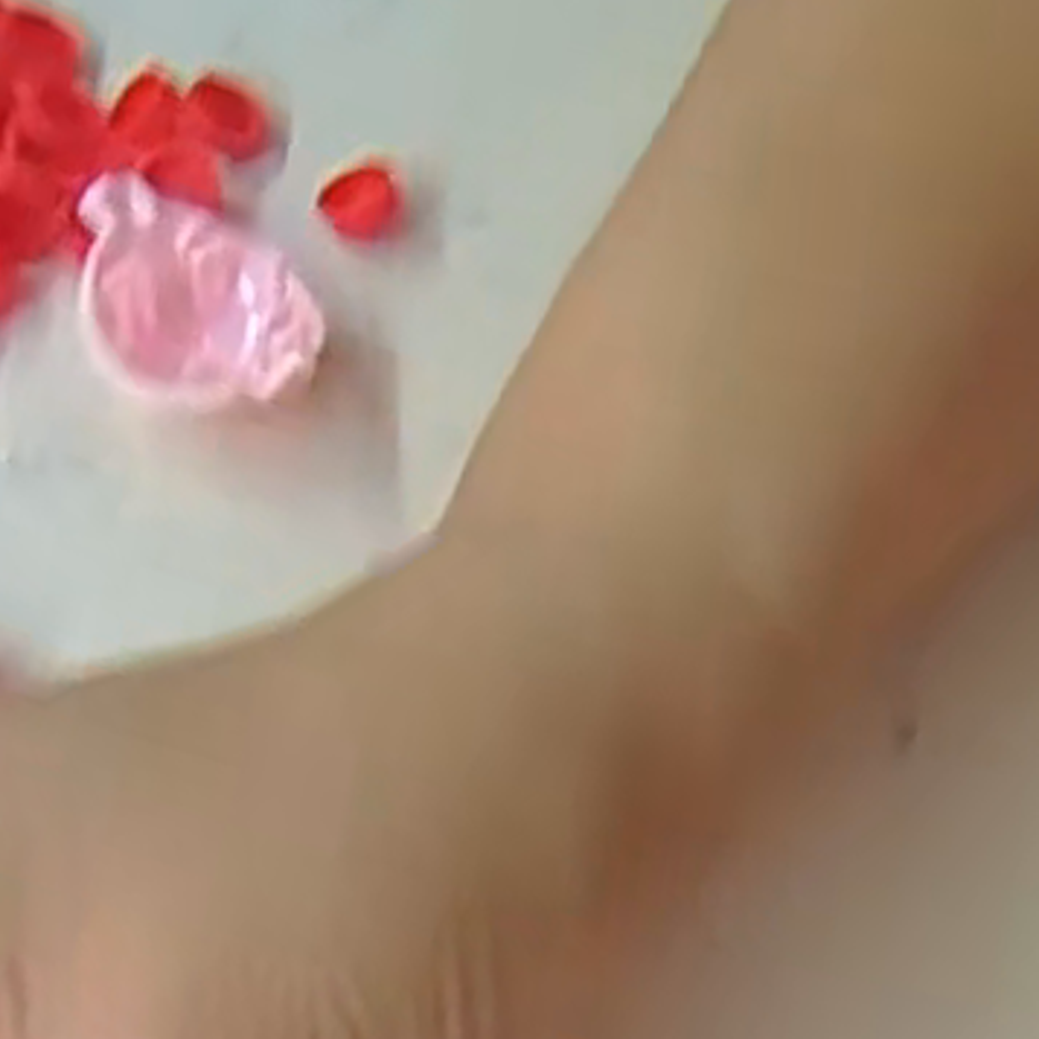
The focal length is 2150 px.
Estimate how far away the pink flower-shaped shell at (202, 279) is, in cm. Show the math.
Edge pixels: (77, 306), (322, 308)
Physical size ~ 3.3 cm
Size in the image = sqrt((322 - 77)**2 + (308 - 306)**2) = 245 px
Distance from the camera = focal length * physical size / size in the image = 2150 * 3.3 / 245 = 29.0 cm
